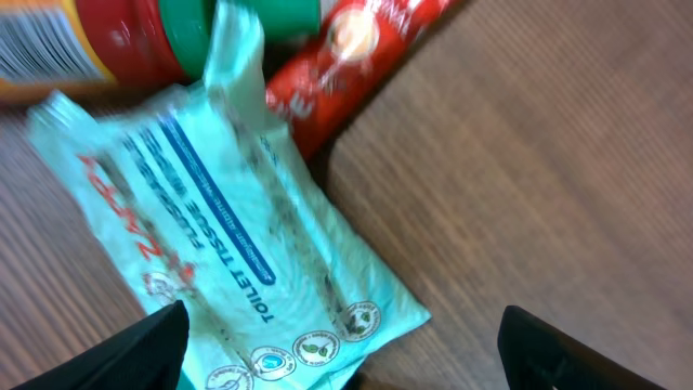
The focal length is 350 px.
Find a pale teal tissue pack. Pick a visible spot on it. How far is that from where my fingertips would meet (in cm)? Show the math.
Where the fingertips would meet: pixel (342, 323), depth: about 9.5 cm
Pale teal tissue pack: pixel (229, 249), depth: about 9.2 cm
Forward = object depth - fingertip depth = 9.2 - 9.5 = -0.3 cm
Right of the fingertips: about -3.0 cm
Down from the fingertips: about -2.0 cm
Distance = sqrt(forward^2 + right^2 + down^2) = sqrt((-0.3)^2 + (-3.0)^2 + (-2.0)^2) = 3.6 cm
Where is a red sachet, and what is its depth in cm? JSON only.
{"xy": [347, 54], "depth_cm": 11.6}
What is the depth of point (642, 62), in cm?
11.5
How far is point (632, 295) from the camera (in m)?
0.12
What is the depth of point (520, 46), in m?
0.12
